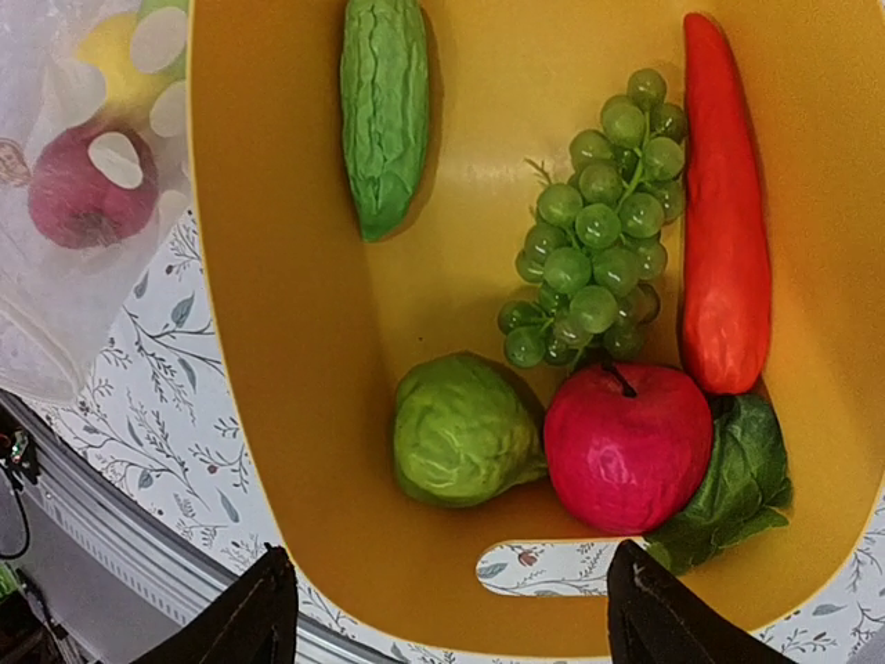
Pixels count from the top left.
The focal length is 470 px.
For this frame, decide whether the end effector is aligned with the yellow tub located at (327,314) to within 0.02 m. No.
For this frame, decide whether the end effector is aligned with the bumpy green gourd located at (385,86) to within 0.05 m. No.
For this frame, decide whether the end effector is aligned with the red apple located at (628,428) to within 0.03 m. No.
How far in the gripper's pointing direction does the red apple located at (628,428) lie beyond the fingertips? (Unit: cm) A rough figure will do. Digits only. 7
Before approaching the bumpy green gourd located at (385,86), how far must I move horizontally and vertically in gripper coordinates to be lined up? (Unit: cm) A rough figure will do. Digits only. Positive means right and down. -3, -10
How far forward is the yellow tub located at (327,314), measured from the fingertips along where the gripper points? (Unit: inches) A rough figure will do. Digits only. 5
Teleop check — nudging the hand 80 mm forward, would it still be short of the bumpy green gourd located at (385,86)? Yes.
